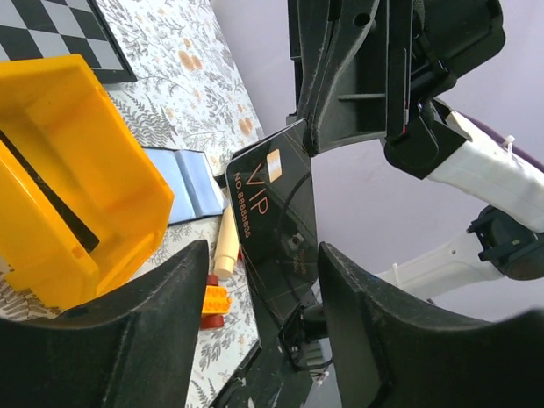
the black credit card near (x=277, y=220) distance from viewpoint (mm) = 136
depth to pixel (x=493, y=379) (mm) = 42
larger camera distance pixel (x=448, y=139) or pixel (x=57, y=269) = pixel (x=448, y=139)
